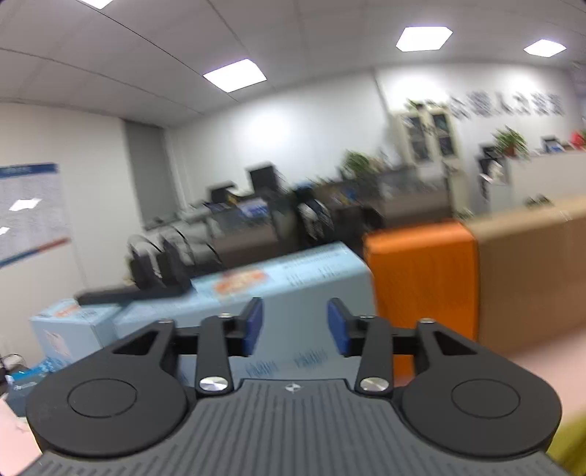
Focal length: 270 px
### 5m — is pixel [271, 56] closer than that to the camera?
Yes

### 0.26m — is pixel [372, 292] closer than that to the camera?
No

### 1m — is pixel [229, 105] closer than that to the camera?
No

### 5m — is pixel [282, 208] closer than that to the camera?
Yes

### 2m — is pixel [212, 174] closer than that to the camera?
No

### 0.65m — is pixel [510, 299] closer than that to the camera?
Yes

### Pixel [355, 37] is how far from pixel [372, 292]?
2.94m

